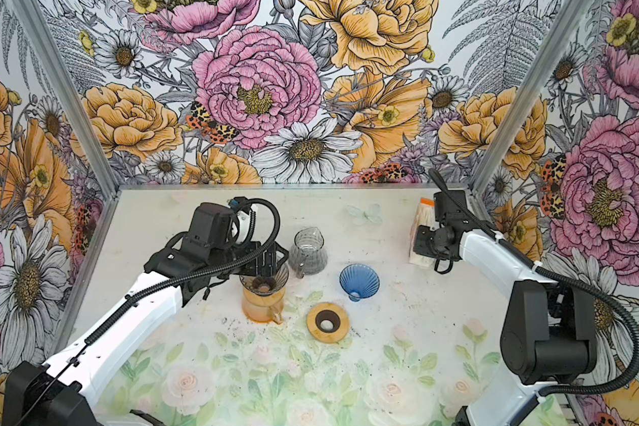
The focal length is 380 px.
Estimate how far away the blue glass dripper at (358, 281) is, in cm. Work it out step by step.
Edge pixels: (343, 266), (373, 296)
Actual size ≈ 10.6 cm
Size in pixels = √((373 − 343)² + (296 − 266)²) = 42 px
Depth = focal length × actual size / size in pixels = 380 × 10.6 / 42 = 95.9 cm
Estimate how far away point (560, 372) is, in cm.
49.8
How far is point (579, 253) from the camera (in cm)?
86.2
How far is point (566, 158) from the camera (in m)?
0.900
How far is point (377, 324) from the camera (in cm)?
94.6
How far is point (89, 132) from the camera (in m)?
1.094
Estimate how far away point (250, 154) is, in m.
1.188
